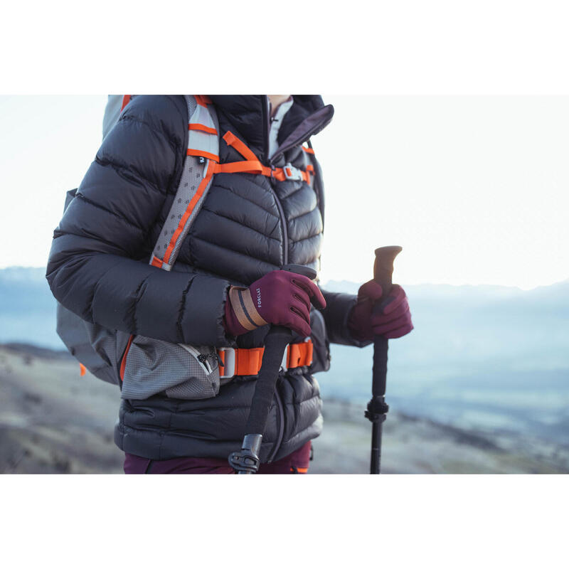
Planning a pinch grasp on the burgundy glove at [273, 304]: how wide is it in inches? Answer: Roughly 3 inches.
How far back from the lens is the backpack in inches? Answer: Roughly 46 inches.
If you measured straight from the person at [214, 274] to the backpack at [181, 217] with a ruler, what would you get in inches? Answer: Roughly 5 inches.
